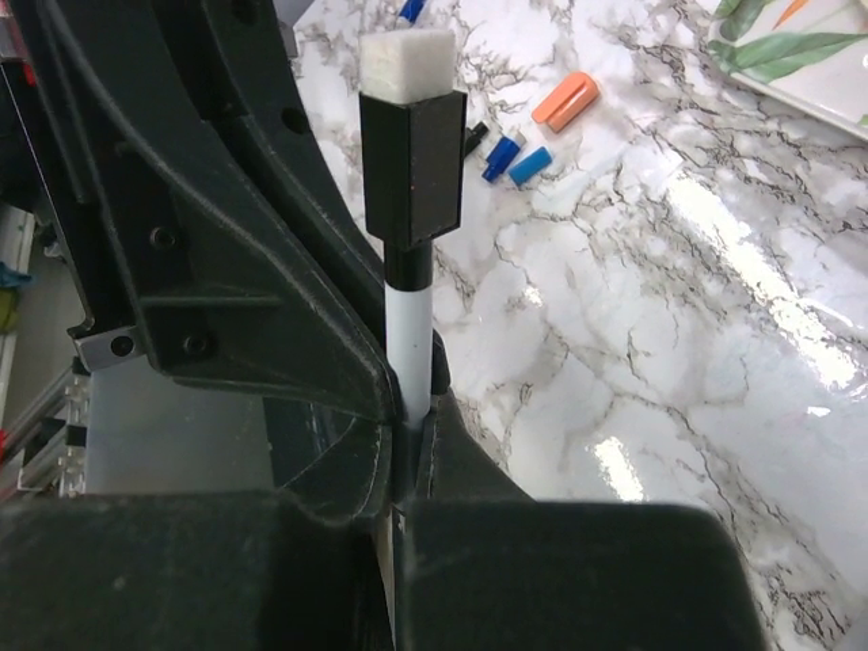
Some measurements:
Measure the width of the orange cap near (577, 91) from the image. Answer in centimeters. 2.4
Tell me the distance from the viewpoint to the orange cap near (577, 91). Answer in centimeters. 35.8
